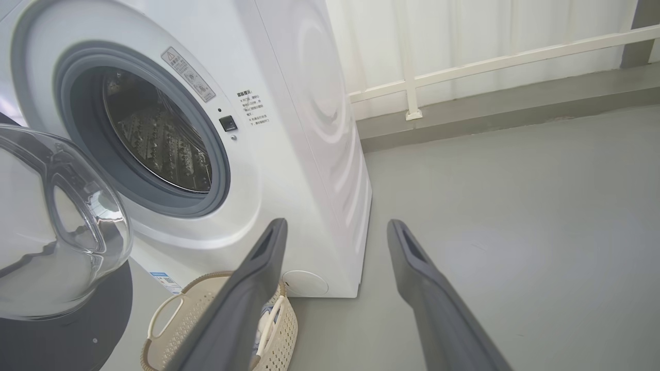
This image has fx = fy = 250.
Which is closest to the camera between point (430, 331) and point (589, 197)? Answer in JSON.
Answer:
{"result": "point (430, 331)"}
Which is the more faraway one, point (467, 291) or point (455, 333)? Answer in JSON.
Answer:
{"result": "point (467, 291)"}
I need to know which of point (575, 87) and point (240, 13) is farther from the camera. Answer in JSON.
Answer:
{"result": "point (575, 87)"}
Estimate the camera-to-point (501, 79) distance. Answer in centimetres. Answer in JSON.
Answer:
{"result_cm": 113.7}
